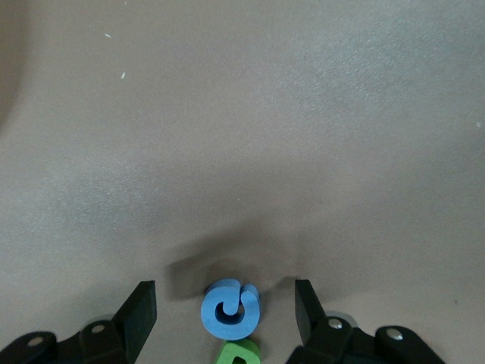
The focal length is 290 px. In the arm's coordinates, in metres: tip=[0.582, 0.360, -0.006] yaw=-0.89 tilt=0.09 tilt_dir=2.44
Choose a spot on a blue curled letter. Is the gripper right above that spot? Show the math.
Blue curled letter: pixel (229, 309)
Going straight down, the gripper lands at: (224, 290)
Error right in the image ≈ 0.004 m
Error up in the image ≈ -0.005 m
Image right, in the arm's axes = (cos(yaw), sin(yaw)) = (cos(-0.89), sin(-0.89)) = (0.629, -0.777)
Image up, in the arm's axes = (-sin(yaw), cos(yaw)) = (0.777, 0.629)
Move = error right × image right + error up × image up = 0.004 × (0.629, -0.777) + (-0.005) × (0.777, 0.629) = (-0.001, -0.006) m
Target = tip + move = (0.582, 0.360) + (-0.001, -0.006) = (0.581, 0.354) m
Distance to move = √((-0.001)² + (-0.006)²) = 0.006 m
Lined up (within 0.02 m)? 0.006 < 0.02, so yes
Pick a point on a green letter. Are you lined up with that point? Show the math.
Green letter: pixel (242, 353)
Going straight down, the gripper lands at: (224, 290)
Error right in the image ≈ 0.010 m
Error up in the image ≈ -0.030 m
Image right, in the arm's axes = (cos(yaw), sin(yaw)) = (cos(-0.89), sin(-0.89)) = (0.629, -0.777)
Image up, in the arm's axes = (-sin(yaw), cos(yaw)) = (0.777, 0.629)
Move = error right × image right + error up × image up = 0.010 × (0.629, -0.777) + (-0.030) × (0.777, 0.629) = (-0.017, -0.027) m
Target = tip + move = (0.582, 0.360) + (-0.017, -0.027) = (0.565, 0.333) m
Distance to move = √((-0.017)² + (-0.027)²) = 0.032 m
Lined up (within 0.02 m)? 0.032 ≥ 0.02, so no
